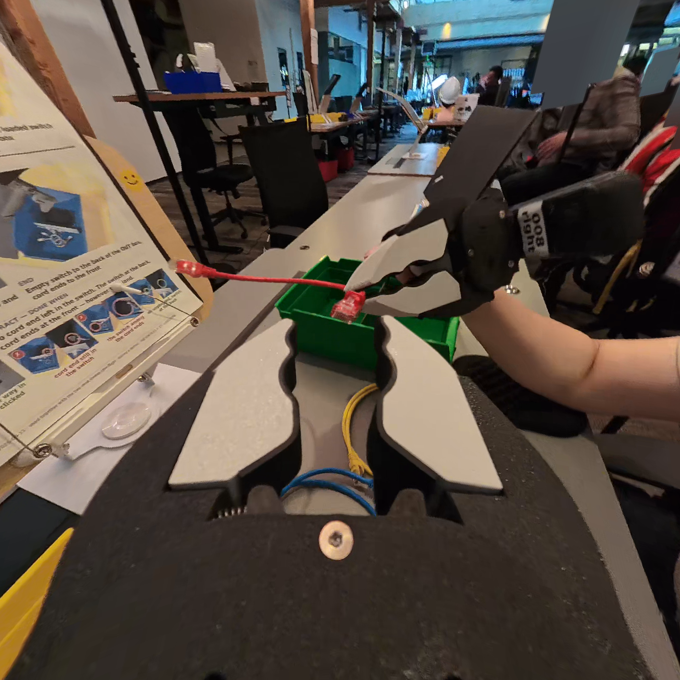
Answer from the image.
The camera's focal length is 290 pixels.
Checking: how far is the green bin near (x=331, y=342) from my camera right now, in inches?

about 19 in

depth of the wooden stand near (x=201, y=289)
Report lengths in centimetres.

about 41 cm

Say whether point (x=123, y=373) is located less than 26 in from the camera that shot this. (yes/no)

yes

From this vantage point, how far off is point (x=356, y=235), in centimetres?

about 106 cm

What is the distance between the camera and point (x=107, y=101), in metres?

about 3.90 m

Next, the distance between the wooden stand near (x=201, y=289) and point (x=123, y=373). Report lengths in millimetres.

about 153 mm

